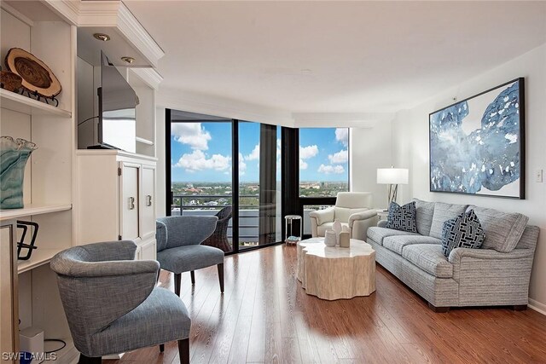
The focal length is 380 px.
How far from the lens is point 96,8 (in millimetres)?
2361

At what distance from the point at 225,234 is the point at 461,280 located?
11.3 ft

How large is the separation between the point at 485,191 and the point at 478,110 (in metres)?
0.91

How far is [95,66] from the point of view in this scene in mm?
2768

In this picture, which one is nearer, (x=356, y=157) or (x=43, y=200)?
(x=43, y=200)

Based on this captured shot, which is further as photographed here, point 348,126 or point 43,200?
point 348,126

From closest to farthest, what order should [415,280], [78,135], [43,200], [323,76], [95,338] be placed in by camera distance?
[95,338] → [43,200] → [78,135] → [415,280] → [323,76]

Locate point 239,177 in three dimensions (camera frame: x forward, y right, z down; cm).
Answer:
(600, -54, -7)

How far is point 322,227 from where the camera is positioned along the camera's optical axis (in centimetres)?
596

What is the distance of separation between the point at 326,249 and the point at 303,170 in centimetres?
330

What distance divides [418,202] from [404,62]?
2234mm

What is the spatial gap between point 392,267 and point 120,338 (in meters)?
3.32

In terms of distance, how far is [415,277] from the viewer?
3.66 meters

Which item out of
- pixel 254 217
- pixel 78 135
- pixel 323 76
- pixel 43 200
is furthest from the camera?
pixel 254 217

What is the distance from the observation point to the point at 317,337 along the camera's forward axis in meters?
2.75

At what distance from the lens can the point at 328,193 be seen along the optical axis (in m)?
7.22

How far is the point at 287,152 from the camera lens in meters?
7.05

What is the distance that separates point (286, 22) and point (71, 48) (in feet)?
4.82

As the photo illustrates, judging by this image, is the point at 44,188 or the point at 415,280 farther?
the point at 415,280

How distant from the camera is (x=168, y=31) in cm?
297

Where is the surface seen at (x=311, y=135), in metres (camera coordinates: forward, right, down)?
(7.31, 0.76, -0.91)

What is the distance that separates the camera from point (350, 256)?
370cm

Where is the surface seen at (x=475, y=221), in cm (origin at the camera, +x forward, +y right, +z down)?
(343, 185, 36)
